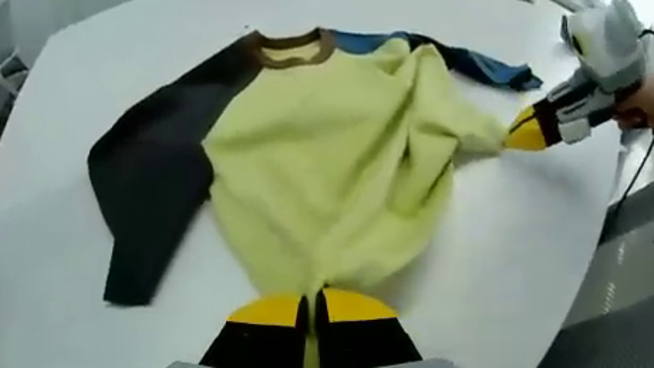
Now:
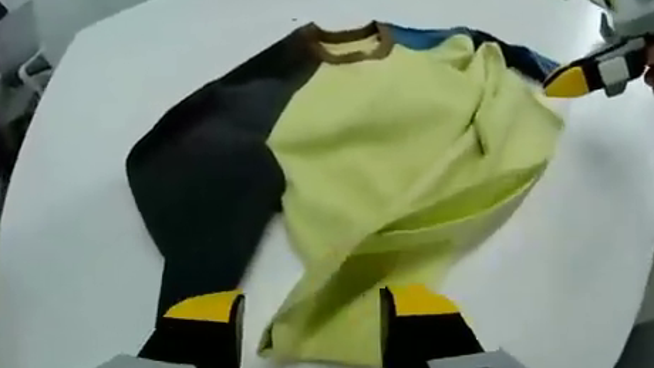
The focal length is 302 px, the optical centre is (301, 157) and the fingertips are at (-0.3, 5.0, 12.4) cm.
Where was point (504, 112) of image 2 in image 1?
[433, 113]
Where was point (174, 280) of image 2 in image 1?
[121, 270]
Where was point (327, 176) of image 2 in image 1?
[254, 172]
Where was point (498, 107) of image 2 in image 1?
[427, 107]
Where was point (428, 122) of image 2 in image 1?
[352, 122]
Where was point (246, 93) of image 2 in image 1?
[191, 97]
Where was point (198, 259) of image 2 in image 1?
[141, 246]
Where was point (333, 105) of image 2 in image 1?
[269, 108]
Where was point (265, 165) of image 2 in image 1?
[199, 162]
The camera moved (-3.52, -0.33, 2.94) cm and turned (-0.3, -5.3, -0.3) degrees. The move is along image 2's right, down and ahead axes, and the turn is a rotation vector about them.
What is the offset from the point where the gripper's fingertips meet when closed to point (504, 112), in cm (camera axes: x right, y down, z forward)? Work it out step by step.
Same point in image 1: (433, 113)
Lens distortion: too large to triangulate
Depth by eye ≈ 24.6 cm
Right of the camera ≈ 19.9 cm
Down from the camera ≈ -4.4 cm
Offset = (right, down, depth) − fingertips = (19.9, -4.4, 24.6) − (-0.3, 5.0, 12.4) = (20.2, -9.4, 12.2) cm
Between the fingers? no
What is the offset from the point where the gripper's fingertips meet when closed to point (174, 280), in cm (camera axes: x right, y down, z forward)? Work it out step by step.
Same point in image 1: (121, 270)
Lens distortion: too large to triangulate
Depth by eye ≈ 16.7 cm
Right of the camera ≈ -8.0 cm
Down from the camera ≈ 7.7 cm
Offset = (right, down, depth) − fingertips = (-8.0, 7.7, 16.7) − (-0.3, 5.0, 12.4) = (-7.7, 2.7, 4.3) cm
Between the fingers? no
